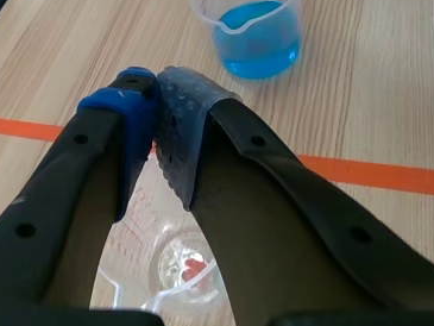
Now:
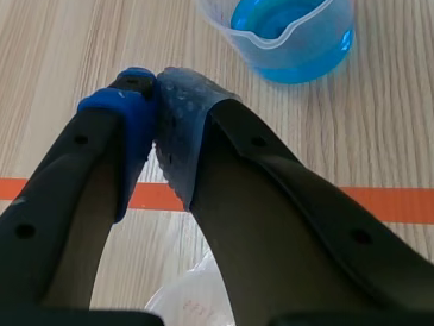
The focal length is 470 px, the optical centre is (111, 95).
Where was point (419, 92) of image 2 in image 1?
[334, 96]
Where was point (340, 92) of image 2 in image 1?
[281, 90]
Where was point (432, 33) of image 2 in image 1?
[353, 61]
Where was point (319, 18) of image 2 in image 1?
[268, 21]
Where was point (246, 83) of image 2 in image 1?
[217, 76]
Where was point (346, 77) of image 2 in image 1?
[288, 81]
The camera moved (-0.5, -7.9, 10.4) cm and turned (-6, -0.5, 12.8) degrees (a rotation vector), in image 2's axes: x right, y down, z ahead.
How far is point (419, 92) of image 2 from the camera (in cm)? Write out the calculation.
Match in image 1: (334, 96)
Lens distortion: too large to triangulate
Estimated depth ≈ 28.2 cm
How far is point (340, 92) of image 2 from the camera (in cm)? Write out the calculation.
Match in image 1: (281, 90)
Lens distortion: small
Corrected for the turn = (281, 90) rotated by (6, 0.5, -12.8) degrees = (277, 2)
Disparity in y = 2 - 92 = -90 px
Pixels from centre = 2 - 95 = -93 px
Depth = (focal length * move down - pixels from centre * move ahead) / disparity = (470 * (-7.9) - (-93) * 10.4) / (-90) = (-3713 - (-967.2)) / (-90) = -2745.8 / (-90) = 30.5 cm
